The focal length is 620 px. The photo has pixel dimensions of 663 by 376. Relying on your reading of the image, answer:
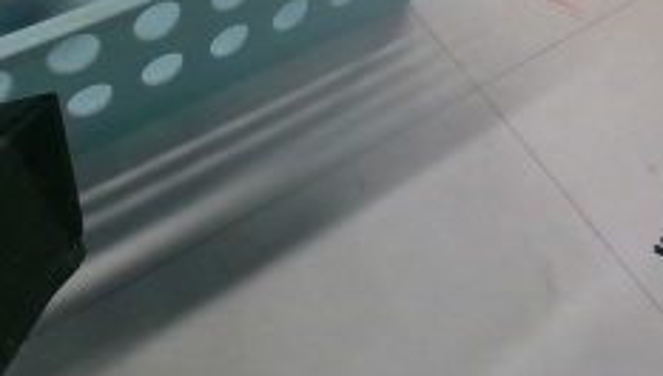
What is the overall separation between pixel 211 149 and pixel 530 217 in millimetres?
76

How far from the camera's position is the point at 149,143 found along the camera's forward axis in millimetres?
140

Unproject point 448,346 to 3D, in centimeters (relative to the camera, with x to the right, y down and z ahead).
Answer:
(2.4, 3.3, 13.0)

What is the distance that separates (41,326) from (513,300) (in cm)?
9.8

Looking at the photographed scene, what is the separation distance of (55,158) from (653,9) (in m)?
0.17

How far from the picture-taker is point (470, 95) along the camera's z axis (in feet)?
0.52

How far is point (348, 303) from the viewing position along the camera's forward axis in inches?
5.15

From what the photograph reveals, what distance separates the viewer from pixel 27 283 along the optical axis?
75 mm

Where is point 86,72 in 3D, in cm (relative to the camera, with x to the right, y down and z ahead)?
(-4.3, -2.0, 10.8)

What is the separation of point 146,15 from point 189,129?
41 millimetres

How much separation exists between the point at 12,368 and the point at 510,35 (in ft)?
0.47

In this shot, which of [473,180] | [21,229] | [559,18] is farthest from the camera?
[559,18]

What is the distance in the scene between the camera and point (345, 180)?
0.14 meters

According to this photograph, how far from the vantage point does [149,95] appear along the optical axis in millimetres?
128

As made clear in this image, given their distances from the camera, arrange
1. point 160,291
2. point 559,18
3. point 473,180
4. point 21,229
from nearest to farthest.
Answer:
point 21,229
point 160,291
point 473,180
point 559,18

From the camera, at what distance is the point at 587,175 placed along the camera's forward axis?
152 mm

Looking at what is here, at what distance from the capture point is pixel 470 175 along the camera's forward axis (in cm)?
14.8

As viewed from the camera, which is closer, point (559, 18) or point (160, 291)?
point (160, 291)

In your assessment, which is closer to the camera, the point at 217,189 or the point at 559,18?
the point at 217,189

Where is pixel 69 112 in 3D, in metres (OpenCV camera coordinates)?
(-0.050, -0.014, 0.116)

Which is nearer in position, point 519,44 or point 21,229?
point 21,229

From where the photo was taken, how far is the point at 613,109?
0.16 meters

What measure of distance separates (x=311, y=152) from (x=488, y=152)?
1.71 inches
